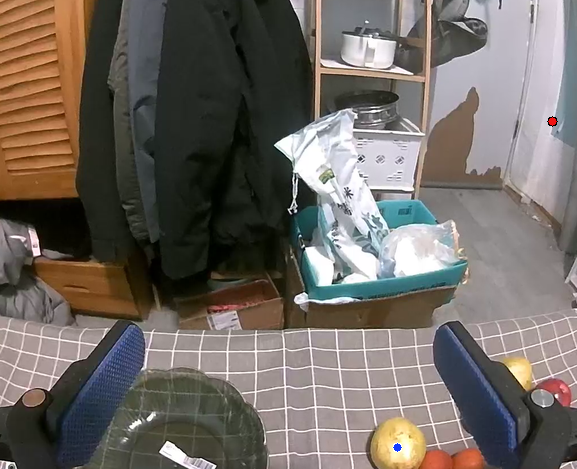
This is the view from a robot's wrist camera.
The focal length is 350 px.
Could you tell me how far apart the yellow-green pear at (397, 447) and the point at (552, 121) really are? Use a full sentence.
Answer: The estimated distance from the point at (552, 121) to the yellow-green pear at (397, 447) is 72.6 inches.
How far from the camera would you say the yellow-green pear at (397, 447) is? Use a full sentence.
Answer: In this image, the depth of the yellow-green pear at (397, 447) is roughly 12.5 inches.
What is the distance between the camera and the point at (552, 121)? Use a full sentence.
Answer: The camera sees the point at (552, 121) at a depth of 54.3 inches.
